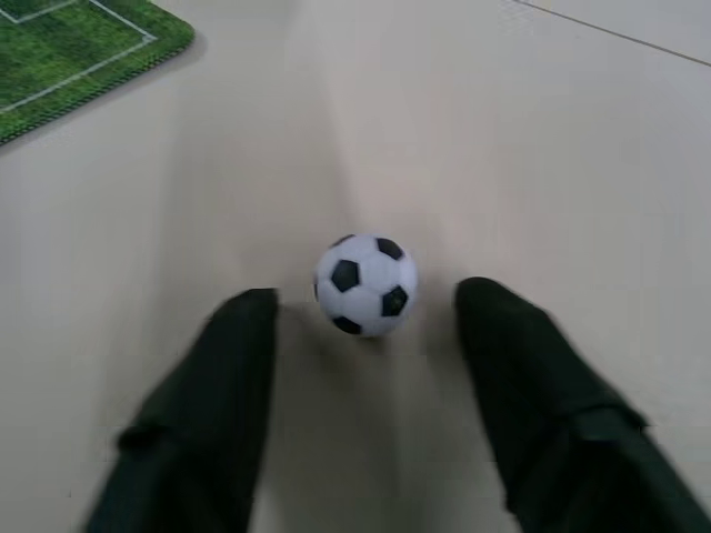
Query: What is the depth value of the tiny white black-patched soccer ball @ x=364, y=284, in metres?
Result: Looks like 0.087 metres.
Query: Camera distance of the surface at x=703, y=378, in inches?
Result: About 3.8 inches from the camera.
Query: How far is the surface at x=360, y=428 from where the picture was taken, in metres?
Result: Looks like 0.089 metres.
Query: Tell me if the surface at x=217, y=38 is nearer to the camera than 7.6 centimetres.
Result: No.
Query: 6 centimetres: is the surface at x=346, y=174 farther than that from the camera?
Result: Yes.
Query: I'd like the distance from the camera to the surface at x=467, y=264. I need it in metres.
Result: It's roughly 0.112 metres from the lens.
